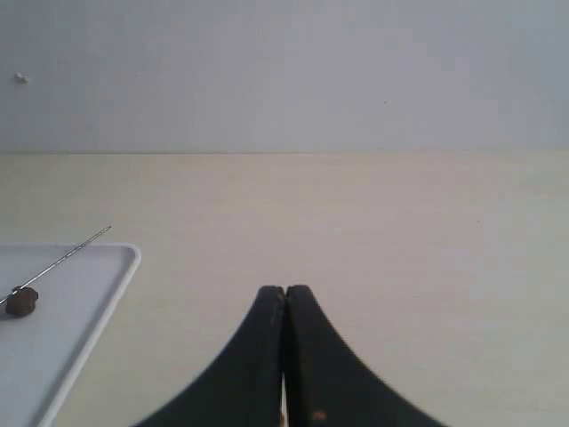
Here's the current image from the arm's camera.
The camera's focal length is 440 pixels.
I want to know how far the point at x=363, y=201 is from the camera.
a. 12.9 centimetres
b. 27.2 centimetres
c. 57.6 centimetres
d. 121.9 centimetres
c. 57.6 centimetres
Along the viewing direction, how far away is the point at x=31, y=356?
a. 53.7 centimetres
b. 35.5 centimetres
b. 35.5 centimetres
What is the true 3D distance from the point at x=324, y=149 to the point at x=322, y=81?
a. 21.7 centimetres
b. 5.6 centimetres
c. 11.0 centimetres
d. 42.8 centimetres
c. 11.0 centimetres
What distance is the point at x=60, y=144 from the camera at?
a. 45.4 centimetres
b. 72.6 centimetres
b. 72.6 centimetres
